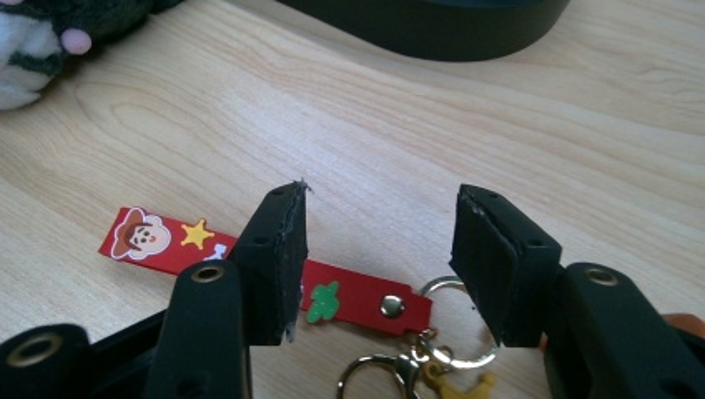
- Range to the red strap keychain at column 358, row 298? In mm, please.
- I'd estimate 119 mm.
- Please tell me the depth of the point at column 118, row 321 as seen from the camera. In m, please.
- Maybe 0.118 m.
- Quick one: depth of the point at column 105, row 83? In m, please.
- Roughly 0.158 m.
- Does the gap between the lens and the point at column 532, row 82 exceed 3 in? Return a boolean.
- True
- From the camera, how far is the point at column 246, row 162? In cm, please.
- That's 14.5 cm.
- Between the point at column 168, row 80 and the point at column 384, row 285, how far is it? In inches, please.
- The distance is about 5.1 in.
